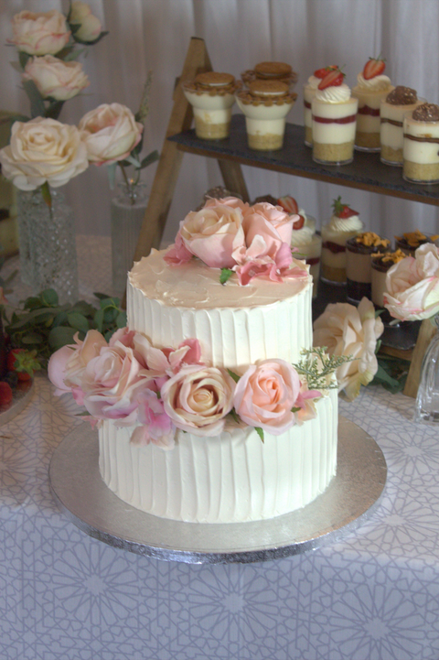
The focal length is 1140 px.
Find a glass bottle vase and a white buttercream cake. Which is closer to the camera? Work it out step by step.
Glass bottle vase: at (48, 244), depth: about 146.7 cm
White buttercream cake: at (238, 449), depth: about 97.1 cm
Depths: 97.1 < 146.7
Closer to the camera: white buttercream cake
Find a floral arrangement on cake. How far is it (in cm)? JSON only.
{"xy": [186, 388], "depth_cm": 92.3}
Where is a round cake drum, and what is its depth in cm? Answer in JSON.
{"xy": [219, 538], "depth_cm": 97.1}
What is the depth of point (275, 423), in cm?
92.7
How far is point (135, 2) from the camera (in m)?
1.714
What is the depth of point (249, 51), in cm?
163.7
